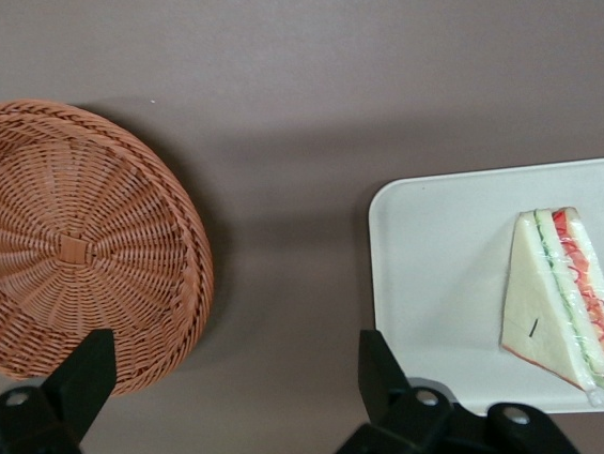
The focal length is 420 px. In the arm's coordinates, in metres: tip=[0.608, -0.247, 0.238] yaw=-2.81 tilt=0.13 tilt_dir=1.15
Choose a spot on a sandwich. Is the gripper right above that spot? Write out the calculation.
Sandwich: pixel (557, 306)
Spot straight below the gripper: (279, 192)
Offset right in the image ≈ 0.227 m
Offset up in the image ≈ -0.076 m
Image right, in the arm's axes = (cos(yaw), sin(yaw)) = (cos(-2.81), sin(-2.81)) = (-0.946, -0.326)
Image up, in the arm's axes = (-sin(yaw), cos(yaw)) = (0.326, -0.946)
Move = offset right · image right + offset up · image up = 0.227 · (-0.946, -0.326) + (-0.076) · (0.326, -0.946) = (-0.240, -0.002) m
Target = tip + move = (0.608, -0.247) + (-0.240, -0.002) = (0.368, -0.249) m
Distance to move = √((-0.240)² + (-0.002)²) = 0.240 m
Lined up (within 0.02 m)? 0.240 ≥ 0.02, so no
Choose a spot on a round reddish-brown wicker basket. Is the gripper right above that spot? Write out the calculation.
Round reddish-brown wicker basket: pixel (65, 233)
Spot straight below the gripper: (279, 192)
Offset right in the image ≈ -0.209 m
Offset up in the image ≈ -0.040 m
Image right, in the arm's axes = (cos(yaw), sin(yaw)) = (cos(-2.81), sin(-2.81)) = (-0.946, -0.326)
Image up, in the arm's axes = (-sin(yaw), cos(yaw)) = (0.326, -0.946)
Move = offset right · image right + offset up · image up = -0.209 · (-0.946, -0.326) + (-0.040) · (0.326, -0.946) = (0.185, 0.106) m
Target = tip + move = (0.608, -0.247) + (0.185, 0.106) = (0.793, -0.141) m
Distance to move = √(0.185² + 0.106²) = 0.213 m
Lined up (within 0.02 m)? 0.213 ≥ 0.02, so no
